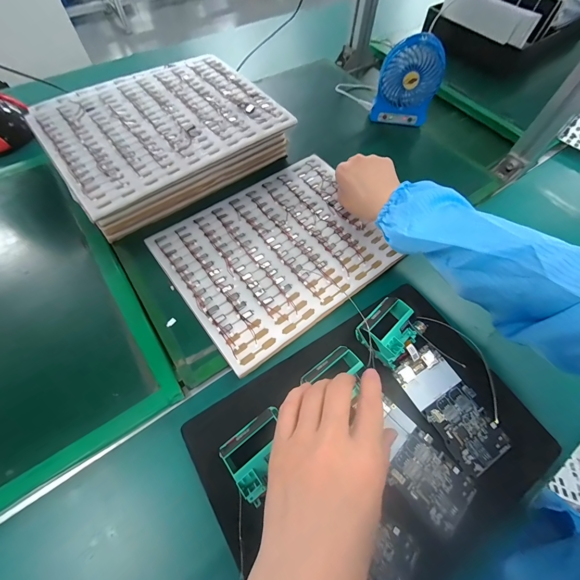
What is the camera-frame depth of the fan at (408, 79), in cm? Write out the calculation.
Opposite edges: (422, 32), (398, 125)
Physical size across the line of sight ≈ 17.1 cm
Apparent size = sqrt((422 - 398)^2 + (125 - 32)^2) = 96 px
Focal length ≈ 290 px
Distance = focal length * physical size / apparent size = 290 * 17.1 / 96 = 51.7 cm
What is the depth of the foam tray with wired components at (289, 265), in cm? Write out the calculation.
Opposite edges: (174, 287), (334, 170)
Physical size across the line of sight ≈ 28.2 cm
Apparent size = sqrt((334 - 174)^2 + (287 - 170)^2) = 198 px
Distance = focal length * physical size / apparent size = 290 * 28.2 / 198 = 41.3 cm
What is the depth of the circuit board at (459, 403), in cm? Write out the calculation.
Opposite edges: (406, 357), (488, 468)
Physical size across the line of sight ≈ 15.7 cm
Apparent size = sqrt((488 - 406)^2 + (468 - 357)^2) = 138 px
Distance = focal length * physical size / apparent size = 290 * 15.7 / 138 = 33.0 cm
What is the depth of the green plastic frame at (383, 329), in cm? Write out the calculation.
Opposite edges: (413, 310), (374, 352)
Physical size across the line of sight ≈ 7.0 cm
Apparent size = sqrt((413 - 374)^2 + (352 - 310)^2) = 57 px
Distance = focal length * physical size / apparent size = 290 * 7.0 / 57 = 35.6 cm
